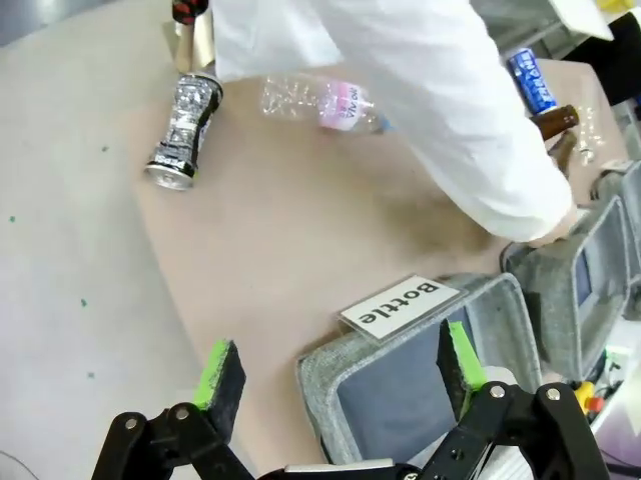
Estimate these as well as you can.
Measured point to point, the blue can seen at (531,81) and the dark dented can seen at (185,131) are 61.5 cm apart.
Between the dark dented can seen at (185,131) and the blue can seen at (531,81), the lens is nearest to the dark dented can.
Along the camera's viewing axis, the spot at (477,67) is 21.3 cm out.
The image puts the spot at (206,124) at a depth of 34.3 cm.
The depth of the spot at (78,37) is 108.7 cm.
